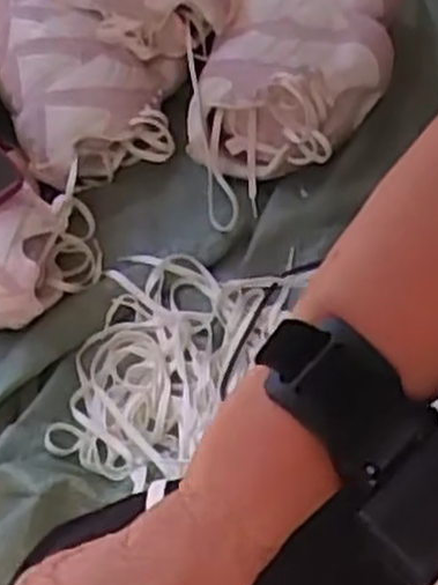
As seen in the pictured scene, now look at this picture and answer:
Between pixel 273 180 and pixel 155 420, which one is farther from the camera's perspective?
pixel 273 180

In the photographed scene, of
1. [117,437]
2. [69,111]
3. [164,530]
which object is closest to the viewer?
[164,530]

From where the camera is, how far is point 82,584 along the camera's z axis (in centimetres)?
30.6

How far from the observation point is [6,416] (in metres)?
0.851

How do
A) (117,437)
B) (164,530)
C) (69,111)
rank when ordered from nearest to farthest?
(164,530) < (117,437) < (69,111)

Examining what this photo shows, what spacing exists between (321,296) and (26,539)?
0.505 m

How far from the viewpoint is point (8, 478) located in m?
0.766

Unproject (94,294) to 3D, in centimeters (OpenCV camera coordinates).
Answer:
(-12.1, 0.2, 91.5)

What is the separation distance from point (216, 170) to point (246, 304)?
0.487ft

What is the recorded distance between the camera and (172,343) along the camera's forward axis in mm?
891

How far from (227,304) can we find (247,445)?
0.602 metres

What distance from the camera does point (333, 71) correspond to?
36.44 inches

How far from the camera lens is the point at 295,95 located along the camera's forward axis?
0.889 m

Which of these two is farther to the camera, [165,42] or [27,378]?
[165,42]

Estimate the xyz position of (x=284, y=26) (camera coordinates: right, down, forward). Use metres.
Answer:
(0.066, -0.264, 0.919)

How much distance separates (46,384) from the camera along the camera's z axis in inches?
33.81

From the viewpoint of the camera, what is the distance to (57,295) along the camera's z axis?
907mm

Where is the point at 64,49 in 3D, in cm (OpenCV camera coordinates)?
(-15.8, -25.0, 97.1)

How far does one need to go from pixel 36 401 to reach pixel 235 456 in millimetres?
561

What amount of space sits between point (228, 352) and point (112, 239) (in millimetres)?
198

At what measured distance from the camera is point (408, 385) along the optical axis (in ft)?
1.045

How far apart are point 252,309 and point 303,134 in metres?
0.181
